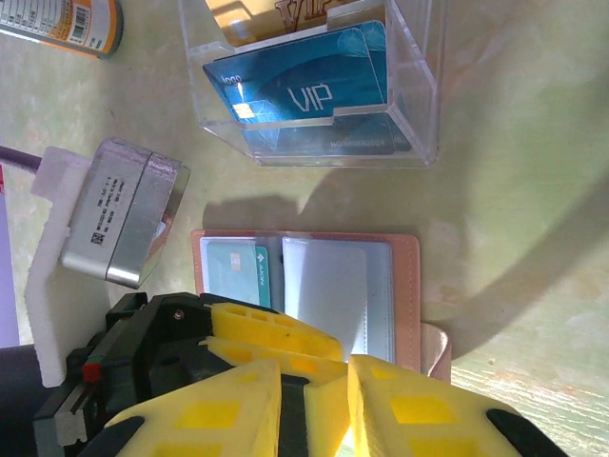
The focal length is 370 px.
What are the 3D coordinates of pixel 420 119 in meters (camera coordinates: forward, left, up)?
(0.150, -0.046, 0.045)

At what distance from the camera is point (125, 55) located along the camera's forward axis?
0.971 feet

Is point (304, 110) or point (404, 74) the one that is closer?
point (404, 74)

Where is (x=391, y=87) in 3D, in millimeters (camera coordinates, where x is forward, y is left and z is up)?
(126, -29, 48)

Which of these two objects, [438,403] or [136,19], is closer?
[438,403]

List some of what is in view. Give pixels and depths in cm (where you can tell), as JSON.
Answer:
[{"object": "teal credit card", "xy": [233, 271], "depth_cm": 22.9}, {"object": "clear tray", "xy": [419, 86]}, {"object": "blue credit card", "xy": [305, 90], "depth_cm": 15.9}]

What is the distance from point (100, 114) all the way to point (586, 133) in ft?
1.160

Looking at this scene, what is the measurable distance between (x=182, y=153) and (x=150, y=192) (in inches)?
6.35

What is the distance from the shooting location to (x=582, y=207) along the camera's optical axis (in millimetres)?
132

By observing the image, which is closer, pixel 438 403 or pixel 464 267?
pixel 438 403

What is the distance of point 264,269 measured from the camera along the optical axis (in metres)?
0.213

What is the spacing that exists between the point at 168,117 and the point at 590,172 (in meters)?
0.253

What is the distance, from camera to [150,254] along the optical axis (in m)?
0.120

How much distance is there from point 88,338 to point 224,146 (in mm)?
141

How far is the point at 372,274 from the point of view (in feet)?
0.566

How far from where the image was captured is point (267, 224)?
223 mm

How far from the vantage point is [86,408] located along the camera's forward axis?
0.099 meters

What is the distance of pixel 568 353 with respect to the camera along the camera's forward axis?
13.9 cm
